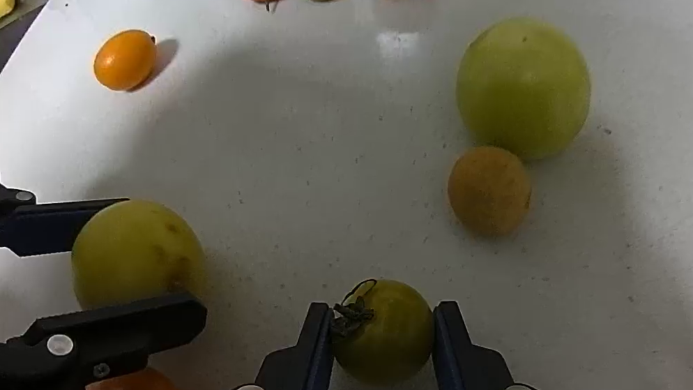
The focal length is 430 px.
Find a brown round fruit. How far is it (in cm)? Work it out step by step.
Pixel: (489, 190)
Edges: (482, 237), (495, 147)
Apparent size = √((495 - 482)² + (237 - 147)²) = 91 px
Actual size ≈ 2.9 cm
Depth = focal length × actual size / apparent size = 430 × 2.9 / 91 = 13.7 cm
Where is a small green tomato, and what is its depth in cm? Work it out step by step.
Pixel: (385, 333)
Edges: (330, 331), (433, 331)
Apparent size = 433 - 330 = 103 px
Actual size ≈ 2.7 cm
Depth = focal length × actual size / apparent size = 430 × 2.7 / 103 = 11.3 cm
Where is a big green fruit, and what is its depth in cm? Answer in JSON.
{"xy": [522, 88], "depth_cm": 12.8}
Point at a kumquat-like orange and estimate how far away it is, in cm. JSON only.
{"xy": [123, 60], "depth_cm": 19.4}
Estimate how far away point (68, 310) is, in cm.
15.7
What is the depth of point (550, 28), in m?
0.130
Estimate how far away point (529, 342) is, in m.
0.128
